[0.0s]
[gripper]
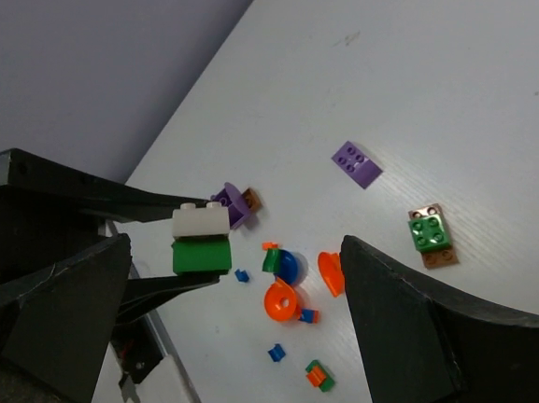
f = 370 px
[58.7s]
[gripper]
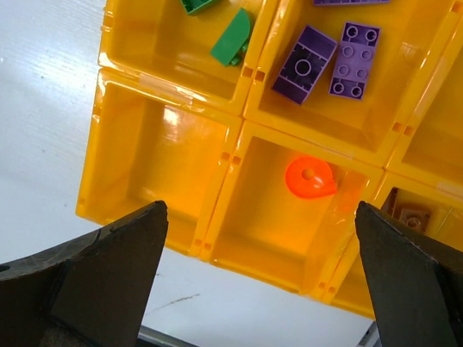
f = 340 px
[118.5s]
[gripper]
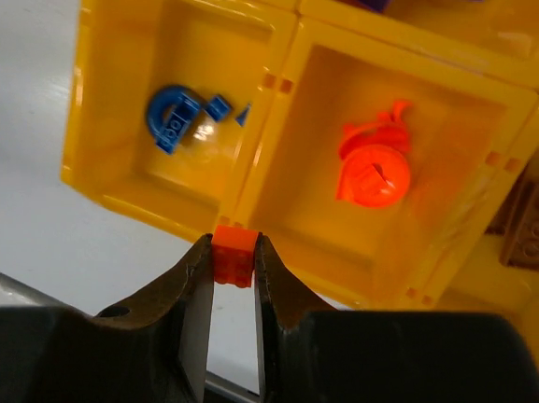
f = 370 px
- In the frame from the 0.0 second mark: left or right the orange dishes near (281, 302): right
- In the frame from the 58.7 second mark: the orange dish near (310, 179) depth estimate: 34.1 cm
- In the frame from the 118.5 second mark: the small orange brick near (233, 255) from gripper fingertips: 1.7 cm
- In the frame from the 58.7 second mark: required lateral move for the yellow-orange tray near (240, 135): left
